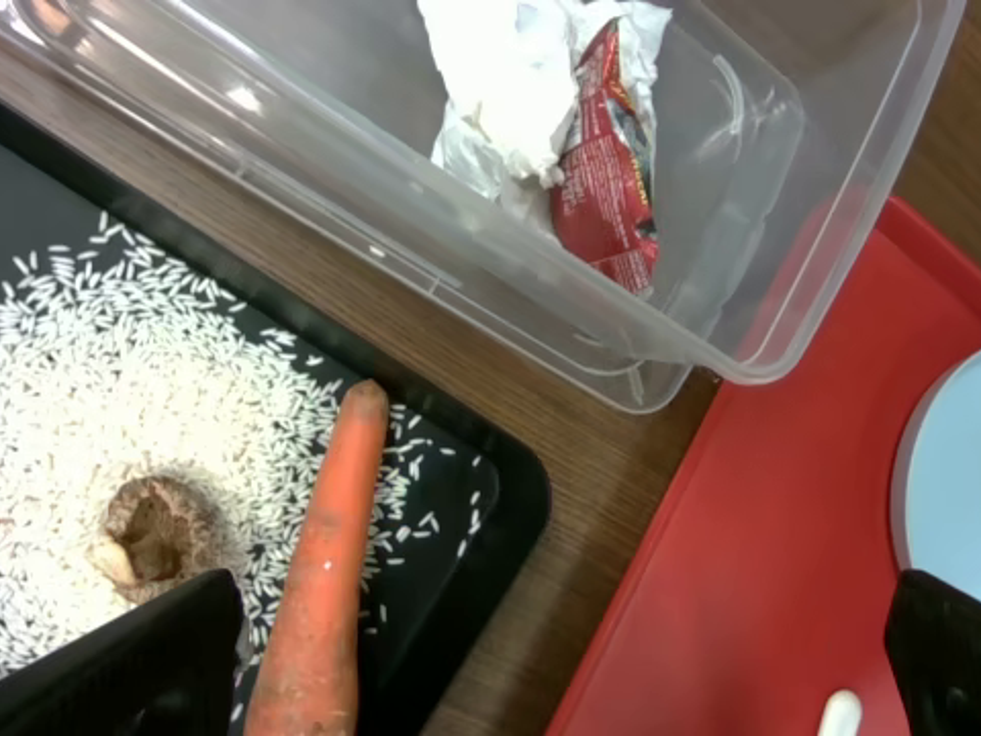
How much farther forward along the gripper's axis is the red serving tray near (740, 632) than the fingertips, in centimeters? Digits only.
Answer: 16.3
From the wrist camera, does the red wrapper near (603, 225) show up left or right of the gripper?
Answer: right
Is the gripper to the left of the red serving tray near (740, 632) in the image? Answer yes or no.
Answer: Yes.
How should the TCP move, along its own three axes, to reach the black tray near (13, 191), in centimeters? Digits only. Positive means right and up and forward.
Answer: -19.4, 2.8, 16.2
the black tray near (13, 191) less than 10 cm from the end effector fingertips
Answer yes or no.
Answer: No.
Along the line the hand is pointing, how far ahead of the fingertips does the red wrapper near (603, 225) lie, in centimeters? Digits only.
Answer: 17.9
